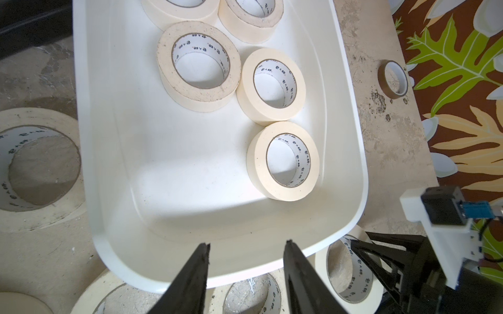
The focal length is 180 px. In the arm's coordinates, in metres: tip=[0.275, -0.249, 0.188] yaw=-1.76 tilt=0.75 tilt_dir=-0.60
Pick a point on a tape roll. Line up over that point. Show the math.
Tape roll: at (191, 36)
Spot straight below the gripper: (208, 216)
Offset right in the image ~ -0.038 m
Offset up in the image ~ 0.238 m
Image right, in the arm's axes = (cos(yaw), sin(yaw)) = (cos(-1.76), sin(-1.76)) = (-0.188, -0.982)
Image up, in the arm's axes = (-sin(yaw), cos(yaw)) = (0.982, -0.188)
Move = offset right * image right + offset up * image up = -0.038 * (-0.188, -0.982) + 0.238 * (0.982, -0.188) = (0.241, -0.007) m
New position = tip + move = (0.275, -0.249) + (0.241, -0.007) = (0.516, -0.256) m
Length of the move = sqrt(0.241**2 + (-0.007)**2) = 0.241 m
Lined up already (within 0.02 m)? 0.241 >= 0.02, so no
